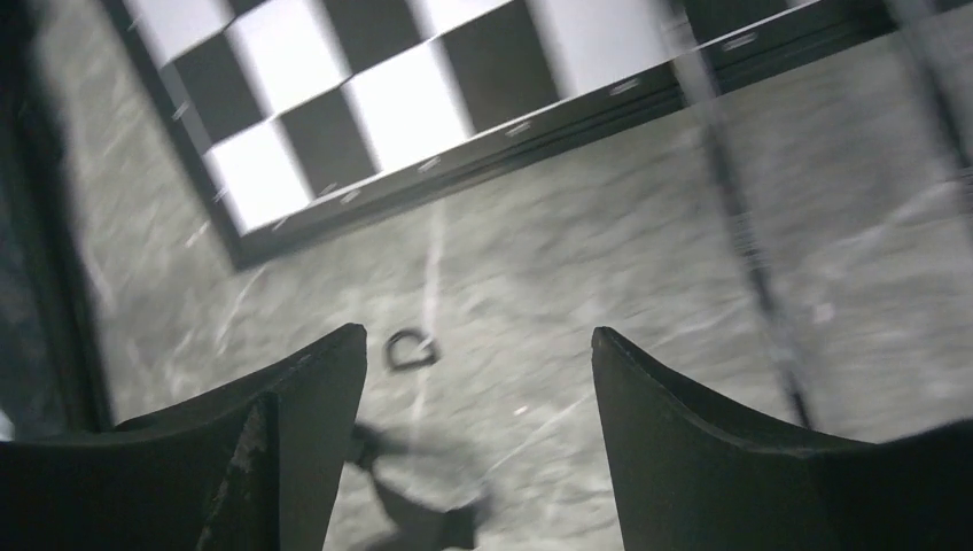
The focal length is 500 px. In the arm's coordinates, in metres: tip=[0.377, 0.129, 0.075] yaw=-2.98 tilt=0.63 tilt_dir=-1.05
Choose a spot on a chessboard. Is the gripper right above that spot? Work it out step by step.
Chessboard: pixel (345, 106)
Going straight down, the gripper lands at: (521, 274)
Offset right in the image ≈ -0.063 m
Offset up in the image ≈ 0.067 m
Image right, in the arm's axes = (cos(yaw), sin(yaw)) = (cos(-2.98), sin(-2.98)) = (-0.987, -0.161)
Image up, in the arm's axes = (-sin(yaw), cos(yaw)) = (0.161, -0.987)
Move = offset right × image right + offset up × image up = -0.063 × (-0.987, -0.161) + 0.067 × (0.161, -0.987) = (0.073, -0.056) m
Goal = tip + move = (0.377, 0.129) + (0.073, -0.056) = (0.450, 0.073) m
Length of the move = √(0.073² + (-0.056)²) = 0.092 m
Lined up (within 0.02 m)? 0.092 ≥ 0.02, so no
